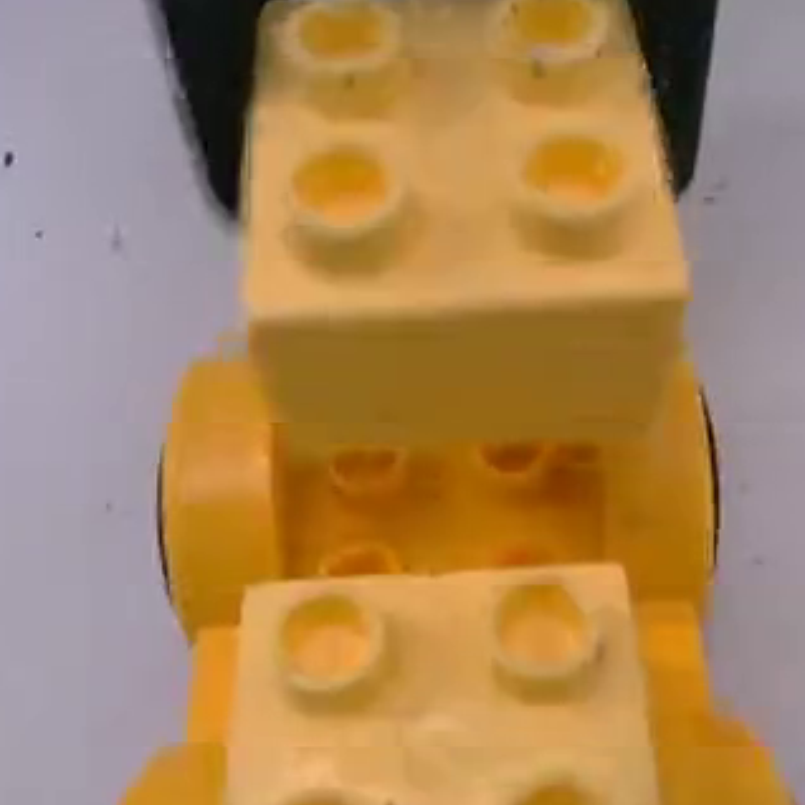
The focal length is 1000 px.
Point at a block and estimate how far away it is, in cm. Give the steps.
Location: (467, 274)
Edges: (247, 221), (672, 209)
Apparent size = √((672 - 247)² + (221 - 209)²) = 425 px
Actual size ≈ 3.1 cm
Depth = focal length · actual size / apparent size = 1000 · 3.1 / 425 = 7.3 cm
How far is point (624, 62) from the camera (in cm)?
8.0
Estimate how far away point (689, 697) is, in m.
0.087
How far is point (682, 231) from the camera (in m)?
0.165
